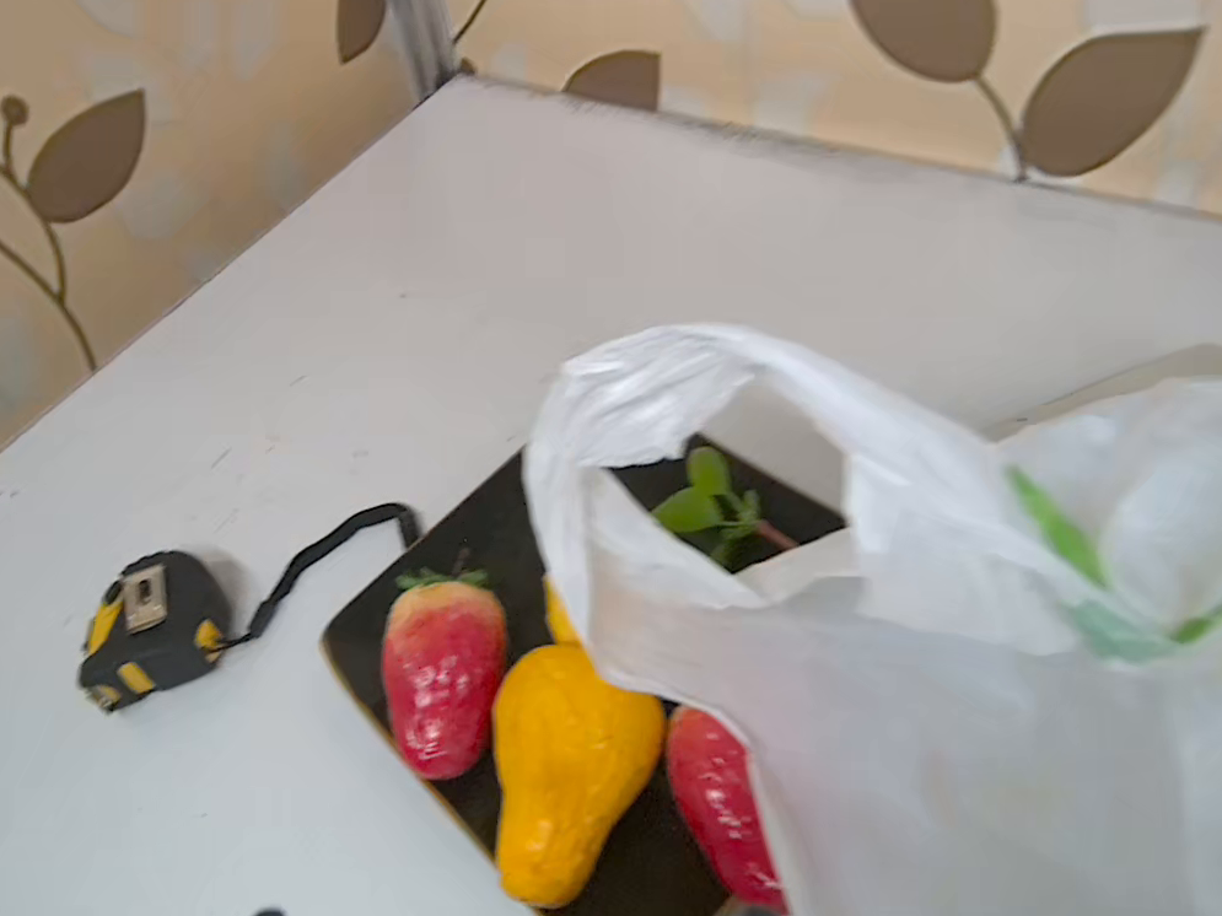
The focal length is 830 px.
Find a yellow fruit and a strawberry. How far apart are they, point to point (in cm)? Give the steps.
Yellow fruit: at (580, 736), depth ≈ 28.4 cm
Strawberry: at (441, 648), depth ≈ 32.7 cm
Offset across the image ≈ 5.5 cm
Depth offset = 32.7 − 28.4 = 4.3 cm
Total distance = √(offset across the image² + depth offset²) = √(5.5² + 4.3²) = 7.0 cm
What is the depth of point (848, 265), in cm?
50.1
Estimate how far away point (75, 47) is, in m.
0.561
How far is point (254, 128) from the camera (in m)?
0.690
